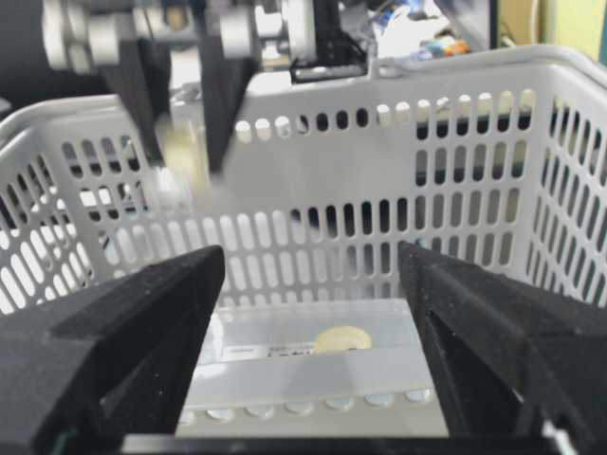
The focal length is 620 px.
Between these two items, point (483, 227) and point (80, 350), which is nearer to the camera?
point (80, 350)

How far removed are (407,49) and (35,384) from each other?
3.678 feet

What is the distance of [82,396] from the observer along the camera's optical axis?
0.081 metres

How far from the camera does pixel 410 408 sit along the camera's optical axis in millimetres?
241

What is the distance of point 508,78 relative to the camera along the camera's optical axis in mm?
432

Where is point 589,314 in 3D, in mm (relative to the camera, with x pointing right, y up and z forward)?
(45, -12, 95)

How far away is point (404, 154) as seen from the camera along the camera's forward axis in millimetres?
460

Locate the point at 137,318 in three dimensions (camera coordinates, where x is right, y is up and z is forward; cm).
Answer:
(-2.6, -1.3, 9.8)

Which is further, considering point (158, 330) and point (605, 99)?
point (605, 99)

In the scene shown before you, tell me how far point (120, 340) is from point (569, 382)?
0.062 metres

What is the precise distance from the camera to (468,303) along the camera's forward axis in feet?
0.349

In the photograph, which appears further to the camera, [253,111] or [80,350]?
[253,111]

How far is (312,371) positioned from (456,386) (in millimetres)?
106

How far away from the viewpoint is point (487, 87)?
0.437 m

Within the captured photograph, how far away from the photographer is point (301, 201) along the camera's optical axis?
48.0cm

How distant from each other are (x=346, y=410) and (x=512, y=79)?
0.955 feet

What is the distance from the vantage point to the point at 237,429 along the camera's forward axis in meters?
0.253

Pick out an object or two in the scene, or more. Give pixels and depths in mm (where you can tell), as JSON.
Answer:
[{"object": "basket wall", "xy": [380, 190], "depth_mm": 476}, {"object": "dispenser", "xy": [185, 151]}]
